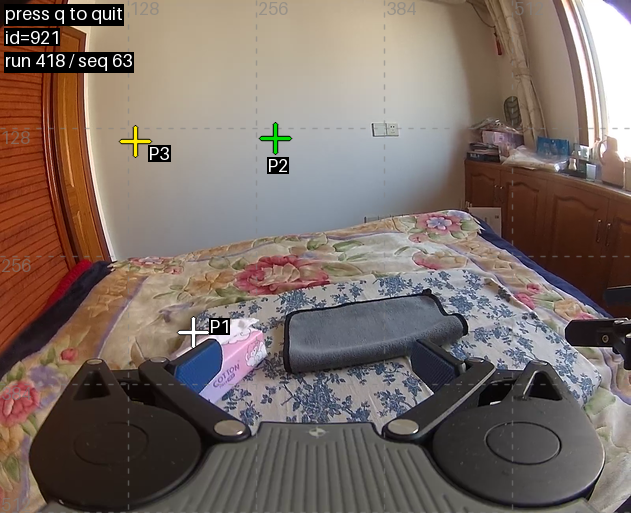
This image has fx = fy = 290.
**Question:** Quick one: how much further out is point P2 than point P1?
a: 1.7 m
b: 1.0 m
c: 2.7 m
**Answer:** b: 1.0 m

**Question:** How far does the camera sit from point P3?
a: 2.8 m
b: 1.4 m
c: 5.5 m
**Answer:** b: 1.4 m

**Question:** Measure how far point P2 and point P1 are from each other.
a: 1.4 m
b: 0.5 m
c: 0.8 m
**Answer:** a: 1.4 m

